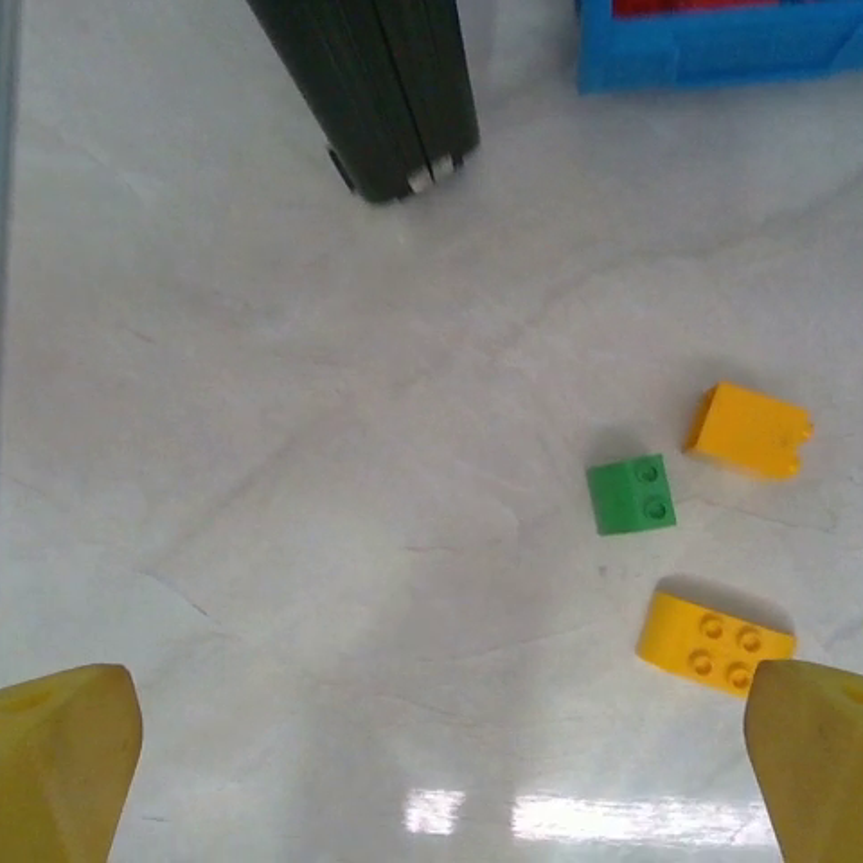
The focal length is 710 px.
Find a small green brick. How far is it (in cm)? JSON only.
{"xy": [630, 493], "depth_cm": 30.6}
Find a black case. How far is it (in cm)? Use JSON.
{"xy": [378, 67], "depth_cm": 25.0}
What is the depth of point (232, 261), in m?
0.375
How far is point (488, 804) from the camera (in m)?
0.327
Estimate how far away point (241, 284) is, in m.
0.373
